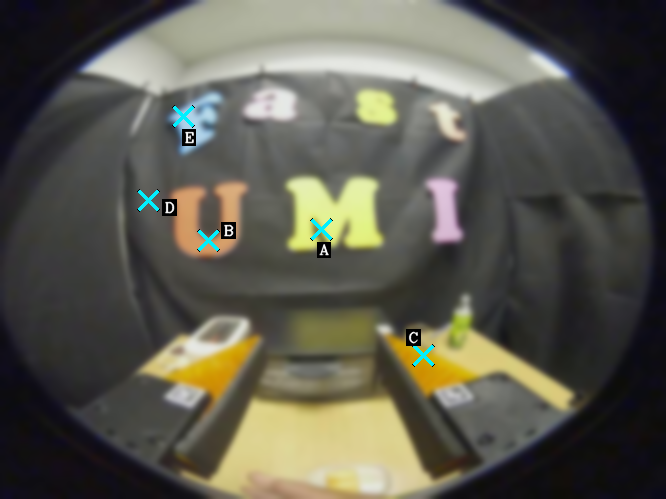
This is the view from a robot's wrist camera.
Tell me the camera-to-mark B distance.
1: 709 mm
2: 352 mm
1
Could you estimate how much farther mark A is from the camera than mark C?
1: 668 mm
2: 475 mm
1
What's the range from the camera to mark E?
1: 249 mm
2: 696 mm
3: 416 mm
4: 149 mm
2
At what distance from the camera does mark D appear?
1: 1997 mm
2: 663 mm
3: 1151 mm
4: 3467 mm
2
